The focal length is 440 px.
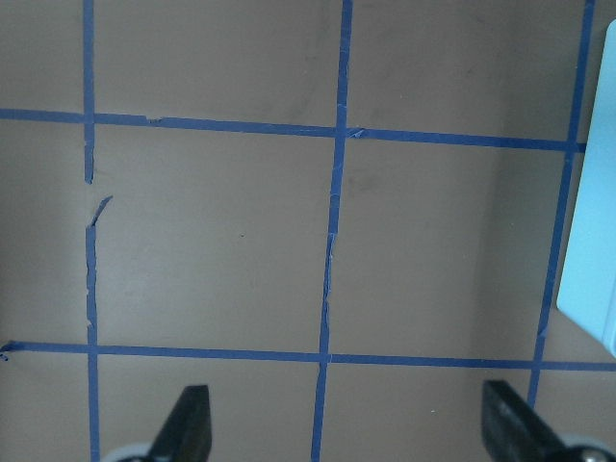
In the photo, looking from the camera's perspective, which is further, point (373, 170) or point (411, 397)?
point (411, 397)

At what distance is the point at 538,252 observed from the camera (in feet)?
1.56

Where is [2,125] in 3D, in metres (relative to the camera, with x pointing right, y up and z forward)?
(-0.304, 0.100, 0.432)

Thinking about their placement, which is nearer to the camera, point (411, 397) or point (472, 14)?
point (472, 14)

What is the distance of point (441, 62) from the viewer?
43.9 centimetres

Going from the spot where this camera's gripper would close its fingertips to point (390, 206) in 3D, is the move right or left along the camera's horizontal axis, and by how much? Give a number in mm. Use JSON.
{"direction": "right", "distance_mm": 68}

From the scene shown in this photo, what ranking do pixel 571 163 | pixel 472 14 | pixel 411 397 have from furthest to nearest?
1. pixel 411 397
2. pixel 571 163
3. pixel 472 14

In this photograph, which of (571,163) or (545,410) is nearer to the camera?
(571,163)

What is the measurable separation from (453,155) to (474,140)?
2.6 cm

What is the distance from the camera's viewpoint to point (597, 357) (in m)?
0.50

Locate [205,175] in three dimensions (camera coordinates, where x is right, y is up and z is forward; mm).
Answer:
(-109, 53, 448)

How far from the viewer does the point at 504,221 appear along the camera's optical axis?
1.540ft

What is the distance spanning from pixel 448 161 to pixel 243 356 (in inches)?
11.82

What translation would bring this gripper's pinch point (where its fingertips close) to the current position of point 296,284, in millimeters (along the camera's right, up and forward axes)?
(-29, 0, 312)

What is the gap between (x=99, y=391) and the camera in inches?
19.06

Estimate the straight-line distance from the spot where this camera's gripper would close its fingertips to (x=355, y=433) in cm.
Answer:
38.8

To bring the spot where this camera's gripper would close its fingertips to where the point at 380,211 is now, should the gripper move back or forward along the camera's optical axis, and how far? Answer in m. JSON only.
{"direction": "forward", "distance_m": 0.302}

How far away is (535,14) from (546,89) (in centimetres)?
7.2

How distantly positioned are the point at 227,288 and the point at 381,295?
0.16 metres

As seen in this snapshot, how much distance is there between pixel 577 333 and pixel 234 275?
0.39 m

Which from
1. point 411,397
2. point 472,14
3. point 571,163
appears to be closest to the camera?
point 472,14

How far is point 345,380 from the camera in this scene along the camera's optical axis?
49.3 cm

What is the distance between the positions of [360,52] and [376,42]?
0.72 inches

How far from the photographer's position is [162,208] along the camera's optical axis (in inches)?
17.81

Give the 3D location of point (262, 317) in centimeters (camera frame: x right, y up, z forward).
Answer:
(-5.5, -9.6, 47.7)

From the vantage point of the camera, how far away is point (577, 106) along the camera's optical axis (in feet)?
1.48

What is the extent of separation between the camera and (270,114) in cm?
44.1
